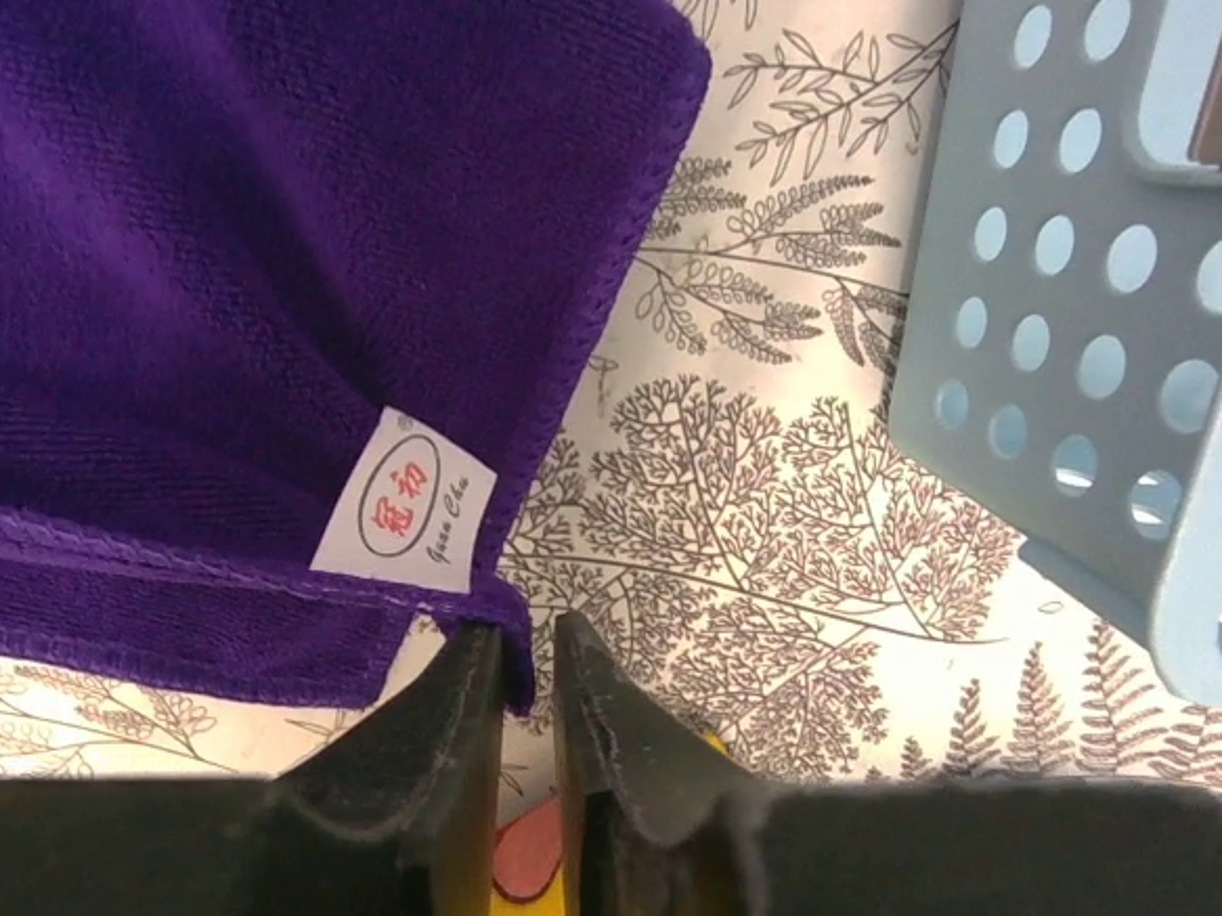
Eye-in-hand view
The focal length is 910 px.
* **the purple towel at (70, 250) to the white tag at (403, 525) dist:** 67 mm.
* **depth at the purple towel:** 141 mm.
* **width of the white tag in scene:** 24 mm.
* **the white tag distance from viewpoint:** 155 mm.
